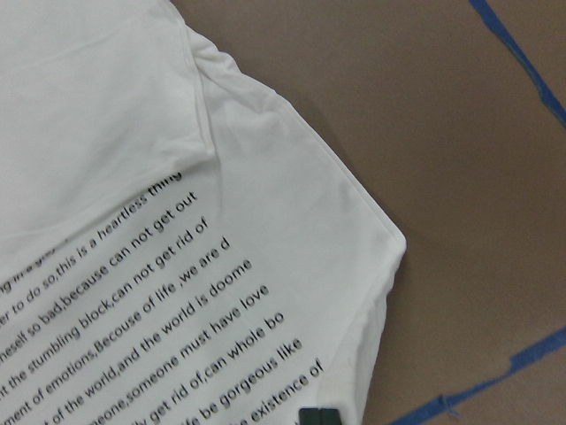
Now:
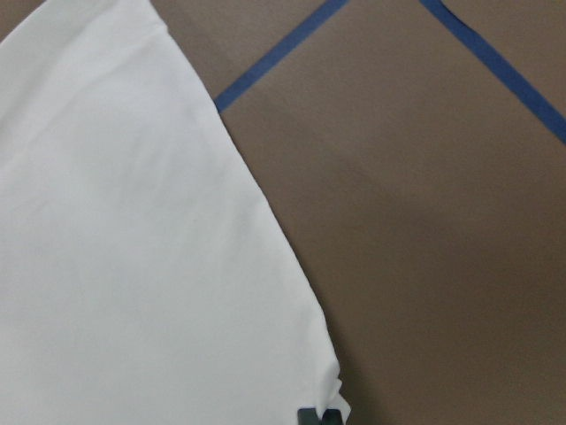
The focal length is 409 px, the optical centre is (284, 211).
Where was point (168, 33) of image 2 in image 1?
out of view
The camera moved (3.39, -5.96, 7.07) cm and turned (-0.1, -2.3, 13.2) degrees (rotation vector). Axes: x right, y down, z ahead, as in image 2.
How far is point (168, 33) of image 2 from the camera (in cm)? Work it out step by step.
In image 1: out of view, so can't triangulate
Depth ~ 26.7 cm
